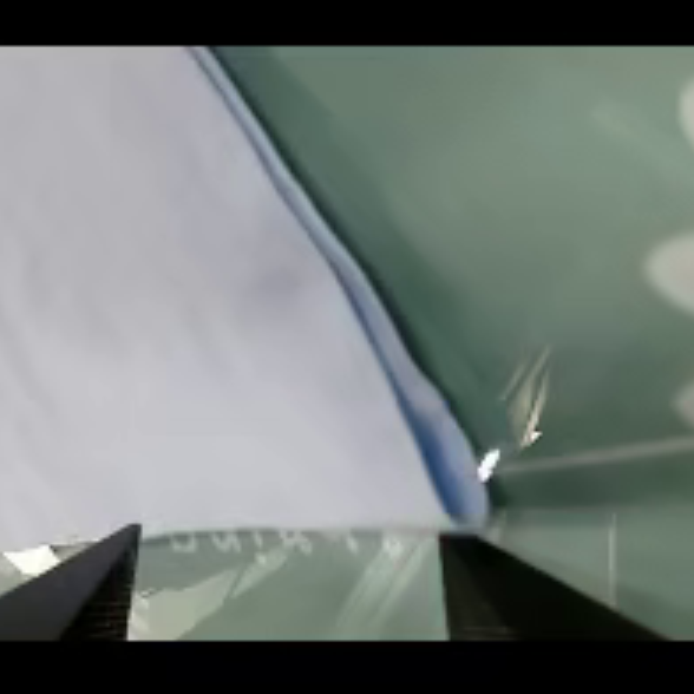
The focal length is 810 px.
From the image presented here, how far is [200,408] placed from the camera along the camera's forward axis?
20.6cm

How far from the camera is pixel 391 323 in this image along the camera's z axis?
160mm

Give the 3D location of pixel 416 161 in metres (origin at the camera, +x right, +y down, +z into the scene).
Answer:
(0.011, -0.031, 0.138)

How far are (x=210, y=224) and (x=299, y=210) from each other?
2.3 cm

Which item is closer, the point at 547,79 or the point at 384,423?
the point at 547,79

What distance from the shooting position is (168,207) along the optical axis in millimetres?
171

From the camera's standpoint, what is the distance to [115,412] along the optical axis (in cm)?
22.7

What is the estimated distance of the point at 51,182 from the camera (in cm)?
18.4

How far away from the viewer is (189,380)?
0.661 ft

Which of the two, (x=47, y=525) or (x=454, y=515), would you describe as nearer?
(x=454, y=515)

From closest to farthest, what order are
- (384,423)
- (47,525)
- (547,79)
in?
(547,79) → (384,423) → (47,525)

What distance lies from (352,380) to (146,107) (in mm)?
69

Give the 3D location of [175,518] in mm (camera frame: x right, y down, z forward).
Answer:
(-53, 53, 245)

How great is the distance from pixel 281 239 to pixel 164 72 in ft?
0.123

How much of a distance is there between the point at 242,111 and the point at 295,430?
0.077 meters

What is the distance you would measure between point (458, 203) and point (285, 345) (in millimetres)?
56

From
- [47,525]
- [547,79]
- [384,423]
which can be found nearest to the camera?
[547,79]

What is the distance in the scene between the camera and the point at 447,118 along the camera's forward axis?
5.18 inches

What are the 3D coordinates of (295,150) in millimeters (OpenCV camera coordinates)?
(-9, -35, 148)

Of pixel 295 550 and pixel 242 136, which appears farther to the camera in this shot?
pixel 295 550

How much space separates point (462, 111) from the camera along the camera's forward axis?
0.130 meters

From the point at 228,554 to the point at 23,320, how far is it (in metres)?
0.092

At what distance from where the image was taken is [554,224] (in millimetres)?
133
